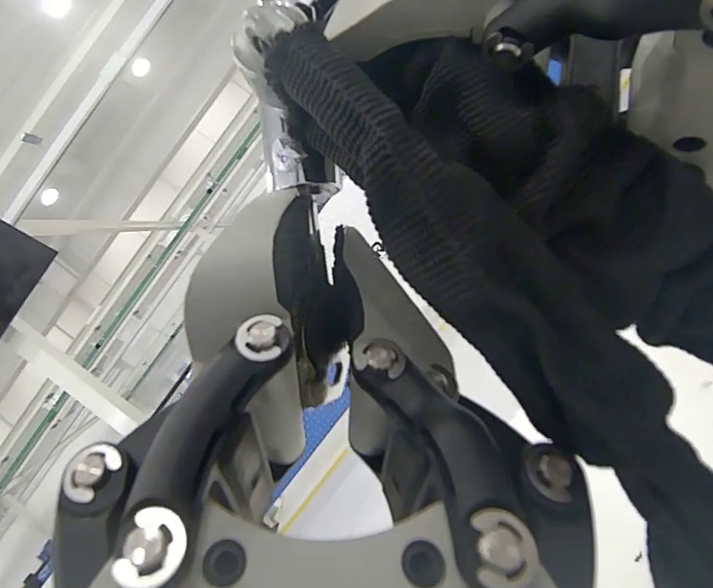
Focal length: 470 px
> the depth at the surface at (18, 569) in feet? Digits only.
16.6
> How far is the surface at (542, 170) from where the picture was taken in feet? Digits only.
0.3
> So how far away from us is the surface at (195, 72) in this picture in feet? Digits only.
16.0
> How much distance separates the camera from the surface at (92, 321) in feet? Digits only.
17.7
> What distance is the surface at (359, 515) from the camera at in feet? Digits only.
7.7
